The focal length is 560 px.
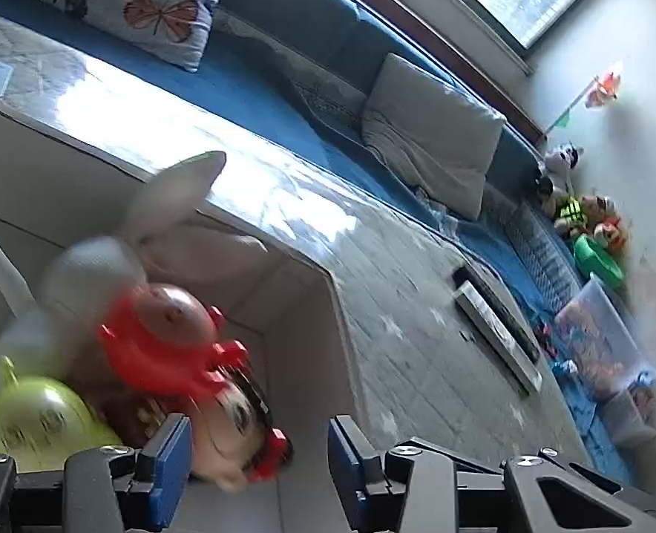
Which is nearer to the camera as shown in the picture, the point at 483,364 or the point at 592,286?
the point at 483,364

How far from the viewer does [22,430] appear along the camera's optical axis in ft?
0.546

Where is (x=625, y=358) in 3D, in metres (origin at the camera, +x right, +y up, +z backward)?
(1.075, -0.310, -1.751)

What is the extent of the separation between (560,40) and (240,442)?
10.493 feet

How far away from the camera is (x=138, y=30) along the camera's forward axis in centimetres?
129.0

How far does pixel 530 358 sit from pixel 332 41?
1498mm

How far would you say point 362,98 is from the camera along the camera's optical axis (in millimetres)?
1975

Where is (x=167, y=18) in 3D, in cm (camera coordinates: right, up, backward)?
(-41.3, 67.4, -132.8)

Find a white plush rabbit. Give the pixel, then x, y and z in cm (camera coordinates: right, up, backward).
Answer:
[79, 286], at (-11.1, -0.8, -22.8)

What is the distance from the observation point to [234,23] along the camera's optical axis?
1.676 m

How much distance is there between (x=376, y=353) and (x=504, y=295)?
1.267 feet

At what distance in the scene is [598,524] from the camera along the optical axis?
73 millimetres

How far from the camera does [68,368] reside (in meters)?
0.212

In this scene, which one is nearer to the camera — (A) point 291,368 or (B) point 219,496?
(B) point 219,496

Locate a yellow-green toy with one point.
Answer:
(33, 418)

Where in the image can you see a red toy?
[168,337]

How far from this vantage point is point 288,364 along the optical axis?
0.339 m

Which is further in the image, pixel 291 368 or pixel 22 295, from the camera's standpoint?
pixel 291 368

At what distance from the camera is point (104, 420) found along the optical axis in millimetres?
206

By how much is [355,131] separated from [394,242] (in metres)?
1.400
